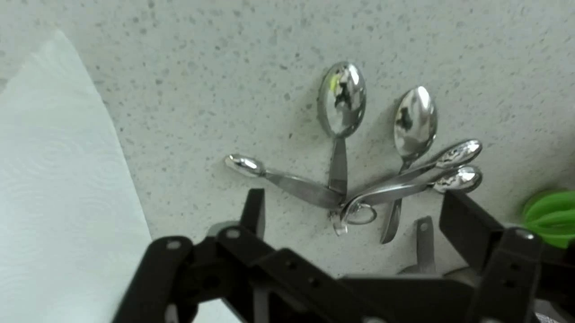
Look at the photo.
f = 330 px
In camera coordinates, point [15, 19] has a depth of 0.133 meters.
Judging by eye, point [252, 166] is 0.213 meters from the camera.
The additional distance from the camera to point [320, 252], beyond point [143, 181], is 0.097 meters.
Judging by eye, point [449, 104] is 0.227 meters from the camera.
The distance from the camera to point [437, 98] is 0.221 meters.
